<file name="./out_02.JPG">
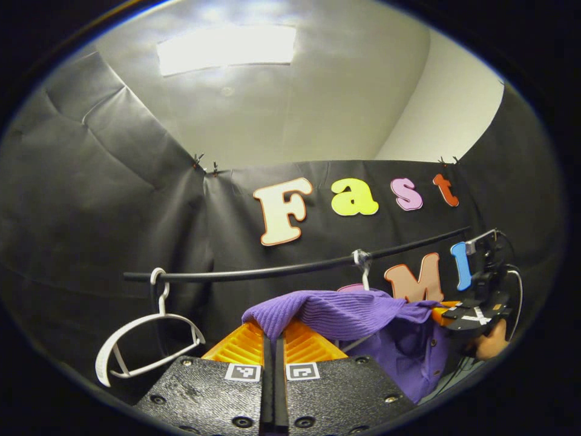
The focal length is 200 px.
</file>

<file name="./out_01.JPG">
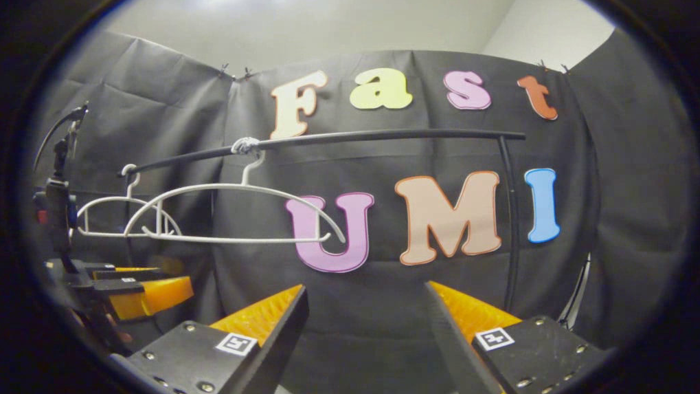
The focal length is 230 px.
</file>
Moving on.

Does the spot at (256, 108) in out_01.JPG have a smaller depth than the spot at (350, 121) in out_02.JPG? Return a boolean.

true

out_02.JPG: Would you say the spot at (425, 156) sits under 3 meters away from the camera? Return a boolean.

true

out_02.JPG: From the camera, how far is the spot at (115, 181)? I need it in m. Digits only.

0.33

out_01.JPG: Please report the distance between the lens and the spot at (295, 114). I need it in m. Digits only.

0.75

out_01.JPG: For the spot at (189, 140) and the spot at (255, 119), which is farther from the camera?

spot at (255, 119)

